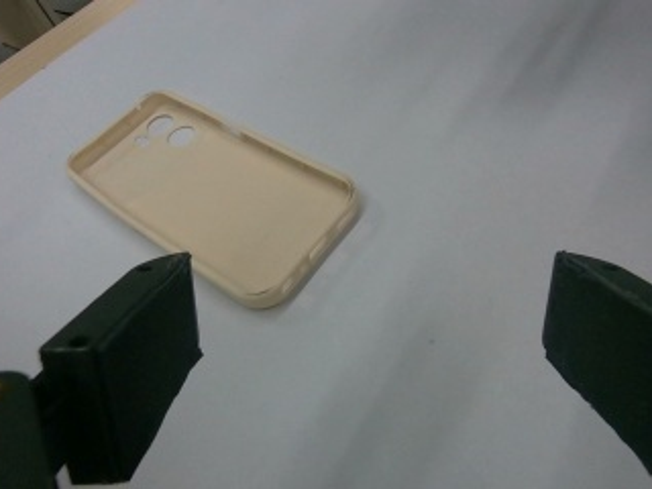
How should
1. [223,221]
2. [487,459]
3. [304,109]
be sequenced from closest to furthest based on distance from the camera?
[487,459], [223,221], [304,109]

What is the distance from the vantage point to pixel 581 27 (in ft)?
0.906

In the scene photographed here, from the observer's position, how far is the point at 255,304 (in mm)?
199

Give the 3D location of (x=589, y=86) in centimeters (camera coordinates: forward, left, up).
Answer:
(24.8, -15.1, 9.0)

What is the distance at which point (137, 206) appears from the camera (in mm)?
247

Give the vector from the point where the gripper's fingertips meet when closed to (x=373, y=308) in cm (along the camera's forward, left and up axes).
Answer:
(8.0, -0.9, -2.0)

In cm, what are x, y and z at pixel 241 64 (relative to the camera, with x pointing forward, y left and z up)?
(31.0, 5.9, 12.6)

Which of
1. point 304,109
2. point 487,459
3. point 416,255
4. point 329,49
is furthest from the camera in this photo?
point 329,49

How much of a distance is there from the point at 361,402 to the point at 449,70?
20.8 cm

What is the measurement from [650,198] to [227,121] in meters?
0.231

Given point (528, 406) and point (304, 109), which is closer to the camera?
point (528, 406)

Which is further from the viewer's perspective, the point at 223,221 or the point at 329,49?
the point at 329,49

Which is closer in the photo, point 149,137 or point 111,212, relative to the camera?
point 111,212

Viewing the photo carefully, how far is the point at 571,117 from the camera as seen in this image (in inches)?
9.33

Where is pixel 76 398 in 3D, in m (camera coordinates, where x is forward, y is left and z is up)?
(0.066, 0.037, -0.023)

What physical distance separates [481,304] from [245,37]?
0.260 m

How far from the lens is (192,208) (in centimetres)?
24.0

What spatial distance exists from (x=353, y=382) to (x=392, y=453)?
30mm

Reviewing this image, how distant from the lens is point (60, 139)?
29.4 centimetres

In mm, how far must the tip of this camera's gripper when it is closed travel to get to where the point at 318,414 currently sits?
84

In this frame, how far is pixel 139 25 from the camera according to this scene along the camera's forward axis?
36.2cm

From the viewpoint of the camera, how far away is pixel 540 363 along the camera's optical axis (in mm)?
170

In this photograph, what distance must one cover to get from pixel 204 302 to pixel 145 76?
200mm

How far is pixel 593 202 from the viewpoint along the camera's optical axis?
20.5 centimetres

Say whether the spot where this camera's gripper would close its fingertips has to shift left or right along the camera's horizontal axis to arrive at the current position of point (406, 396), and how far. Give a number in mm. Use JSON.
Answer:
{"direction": "right", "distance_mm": 19}

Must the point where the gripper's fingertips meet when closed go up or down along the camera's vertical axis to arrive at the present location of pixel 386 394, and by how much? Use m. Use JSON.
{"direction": "down", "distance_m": 0.051}

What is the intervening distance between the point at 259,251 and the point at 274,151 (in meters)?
0.067
